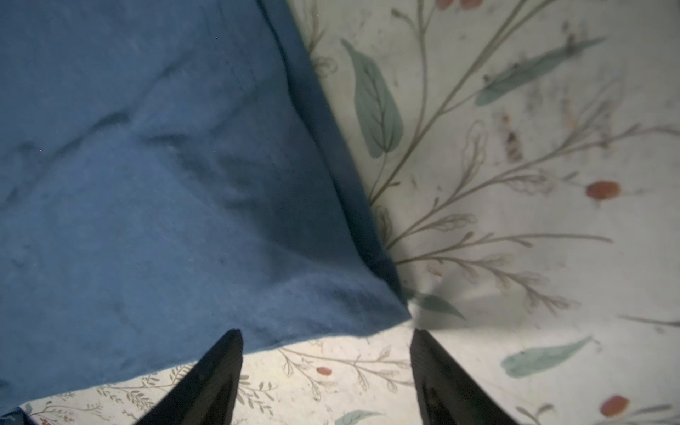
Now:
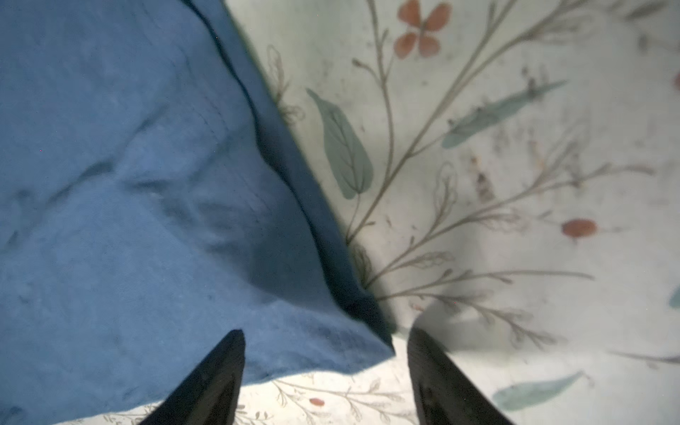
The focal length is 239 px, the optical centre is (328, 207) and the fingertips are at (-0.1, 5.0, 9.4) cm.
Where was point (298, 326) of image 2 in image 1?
[312, 290]
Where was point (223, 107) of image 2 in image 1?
[252, 55]
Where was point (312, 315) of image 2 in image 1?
[328, 278]
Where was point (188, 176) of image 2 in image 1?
[209, 129]
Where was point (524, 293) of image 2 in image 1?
[542, 257]
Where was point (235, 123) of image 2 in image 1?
[264, 73]
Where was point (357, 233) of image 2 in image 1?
[381, 193]
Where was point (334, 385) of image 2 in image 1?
[343, 353]
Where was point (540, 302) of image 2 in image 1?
[557, 266]
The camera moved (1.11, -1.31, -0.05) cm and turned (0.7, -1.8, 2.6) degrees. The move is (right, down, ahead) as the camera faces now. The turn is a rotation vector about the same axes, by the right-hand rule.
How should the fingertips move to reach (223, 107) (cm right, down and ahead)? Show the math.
Same point in image 1: (252, 55)
Lens distortion: small
Corrected for the turn = (252, 55) rotated by (-0.7, 1.8, -2.6) degrees = (254, 64)
Disparity in y = 64 − 107 = -43 px
Pixels from centre = 64 − 207 = -143 px
Depth = (focal length × move down − pixels from centre × move ahead) ÷ disparity = (239 × (-1.31) − (-143) × (-0.05)) ÷ (-43) = (-313.09 − 7.15) ÷ (-43) = -320.24 ÷ (-43) = 7.4 cm
Right of the camera ≈ -3.3 cm
Down from the camera ≈ -2.9 cm
Offset = (right, down, depth) − fingertips = (-3.3, -2.9, 7.4) − (-0.1, 5.0, 9.4) = (-3.2, -7.9, -2.0) cm
Between the fingers? no
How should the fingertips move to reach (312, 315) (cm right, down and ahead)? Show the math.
Same point in image 1: (328, 278)
Lens distortion: small, but non-square pixels can throw off triangulation
Depth ≈ 10.0 cm
Right of the camera ≈ -0.7 cm
Down from the camera ≈ 4.2 cm
Offset = (right, down, depth) − fingertips = (-0.7, 4.2, 10.0) − (-0.1, 5.0, 9.4) = (-0.6, -0.8, 0.6) cm
Between the fingers? maybe
